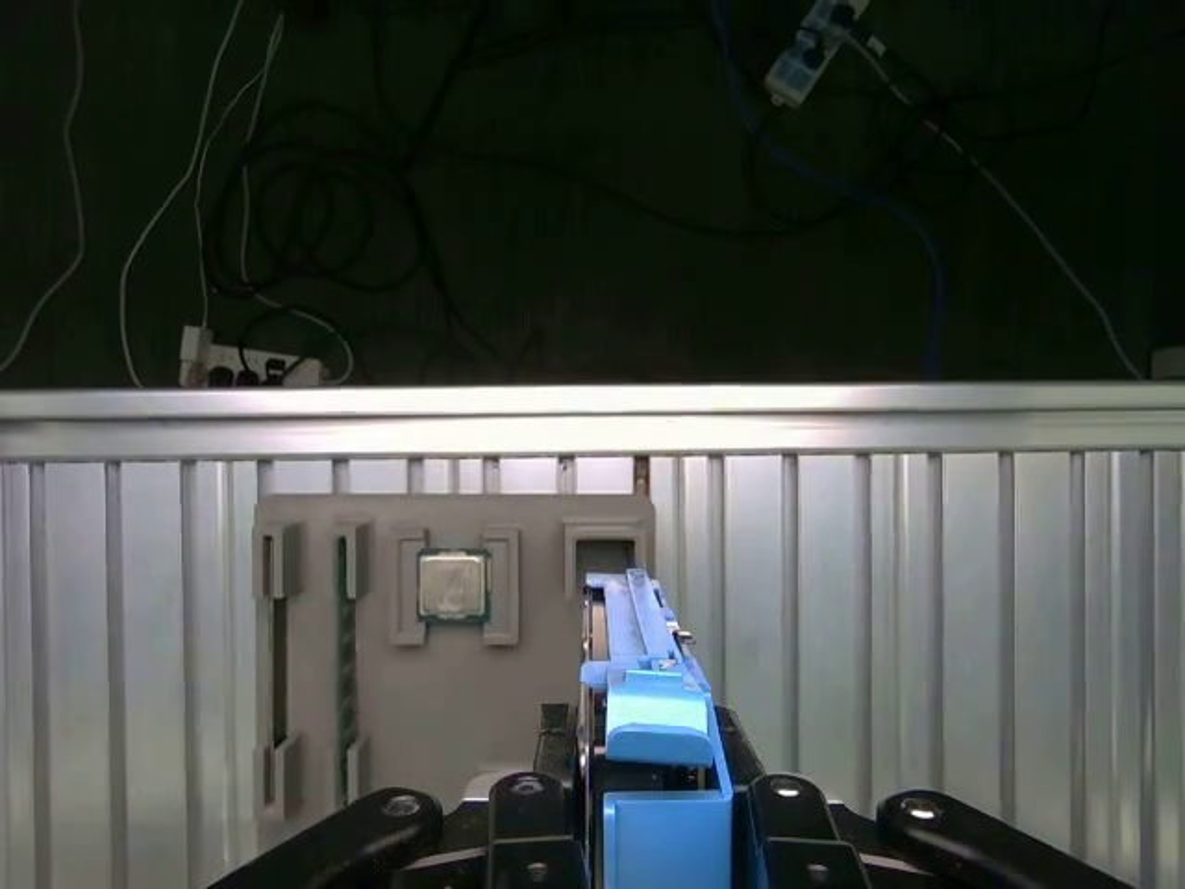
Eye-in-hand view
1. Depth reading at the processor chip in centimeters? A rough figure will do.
37
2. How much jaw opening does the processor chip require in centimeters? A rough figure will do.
3
